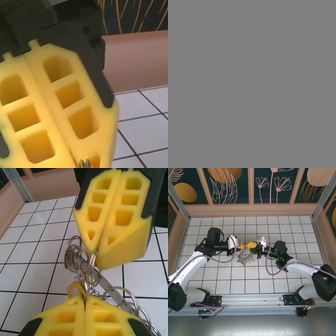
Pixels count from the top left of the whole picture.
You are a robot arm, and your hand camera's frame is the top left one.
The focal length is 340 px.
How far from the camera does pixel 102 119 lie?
0.127m

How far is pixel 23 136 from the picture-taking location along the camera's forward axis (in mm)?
120

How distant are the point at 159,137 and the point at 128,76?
23.8cm

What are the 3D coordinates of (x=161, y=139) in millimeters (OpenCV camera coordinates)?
(129, 93, 568)

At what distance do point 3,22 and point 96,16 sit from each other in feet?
0.176

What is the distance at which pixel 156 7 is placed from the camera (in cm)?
73.9

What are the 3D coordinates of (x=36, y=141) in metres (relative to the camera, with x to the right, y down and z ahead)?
(-0.017, 0.021, 0.123)

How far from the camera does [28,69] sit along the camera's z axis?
129mm

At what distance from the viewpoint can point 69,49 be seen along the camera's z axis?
0.134m

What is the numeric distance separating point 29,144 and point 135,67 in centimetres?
67.8

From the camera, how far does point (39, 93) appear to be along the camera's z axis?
0.126 meters

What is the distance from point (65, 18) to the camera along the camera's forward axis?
0.174 metres

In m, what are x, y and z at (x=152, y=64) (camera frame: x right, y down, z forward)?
(0.161, -0.047, 0.794)

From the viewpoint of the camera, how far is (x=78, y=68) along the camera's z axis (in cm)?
13.2

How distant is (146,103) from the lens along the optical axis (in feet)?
2.240
